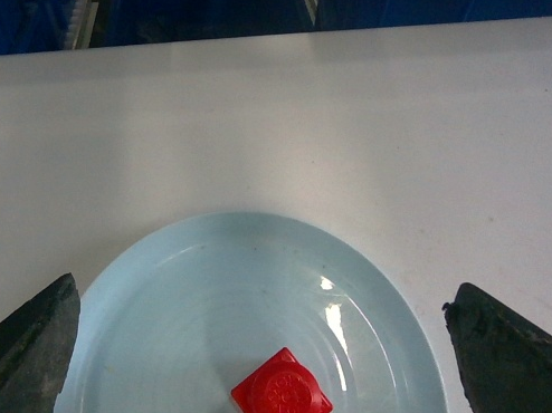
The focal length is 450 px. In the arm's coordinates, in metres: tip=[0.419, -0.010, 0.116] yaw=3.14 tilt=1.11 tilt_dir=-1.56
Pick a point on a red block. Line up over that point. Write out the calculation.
Red block: pixel (283, 397)
Spot straight below the gripper: (254, 375)
Error right in the image ~ 0.011 m
Error up in the image ~ -0.009 m
Image right, in the arm's axes = (cos(yaw), sin(yaw)) = (cos(3.14), sin(3.14)) = (-1.000, 0.002)
Image up, in the arm's axes = (-sin(yaw), cos(yaw)) = (-0.002, -1.000)
Move = error right * image right + error up * image up = 0.011 * (-1.000, 0.002) + (-0.009) * (-0.002, -1.000) = (-0.011, 0.009) m
Goal = tip + move = (0.419, -0.010) + (-0.011, 0.009) = (0.408, -0.001) m
Distance to move = sqrt((-0.011)**2 + 0.009**2) = 0.014 m
Already lined up (within 0.02 m)? 0.014 < 0.02, so yes
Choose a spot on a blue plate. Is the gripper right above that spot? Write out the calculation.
Blue plate: pixel (150, 362)
Spot straight below the gripper: (254, 375)
Error right in the image ~ -0.050 m
Error up in the image ~ 0.014 m
Image right, in the arm's axes = (cos(yaw), sin(yaw)) = (cos(3.14), sin(3.14)) = (-1.000, 0.002)
Image up, in the arm's axes = (-sin(yaw), cos(yaw)) = (-0.002, -1.000)
Move = error right * image right + error up * image up = -0.050 * (-1.000, 0.002) + 0.014 * (-0.002, -1.000) = (0.050, -0.014) m
Goal = tip + move = (0.419, -0.010) + (0.050, -0.014) = (0.469, -0.024) m
Distance to move = sqrt(0.050**2 + (-0.014)**2) = 0.052 m
Lined up (within 0.02 m)? 0.052 >= 0.02, so no
